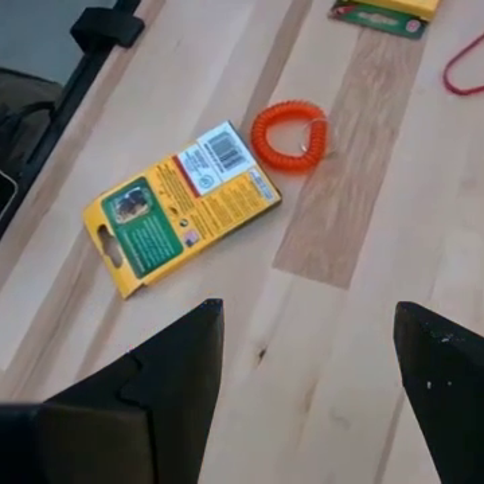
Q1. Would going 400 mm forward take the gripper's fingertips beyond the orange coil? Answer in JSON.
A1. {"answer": true}

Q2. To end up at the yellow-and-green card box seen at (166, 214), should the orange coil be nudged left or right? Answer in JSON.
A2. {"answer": "left"}

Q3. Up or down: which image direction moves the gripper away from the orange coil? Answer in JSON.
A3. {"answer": "down"}

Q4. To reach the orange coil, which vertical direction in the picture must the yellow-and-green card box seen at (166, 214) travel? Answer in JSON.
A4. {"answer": "up"}

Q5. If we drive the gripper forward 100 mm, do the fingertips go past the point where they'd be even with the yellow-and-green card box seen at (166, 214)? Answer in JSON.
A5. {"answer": false}

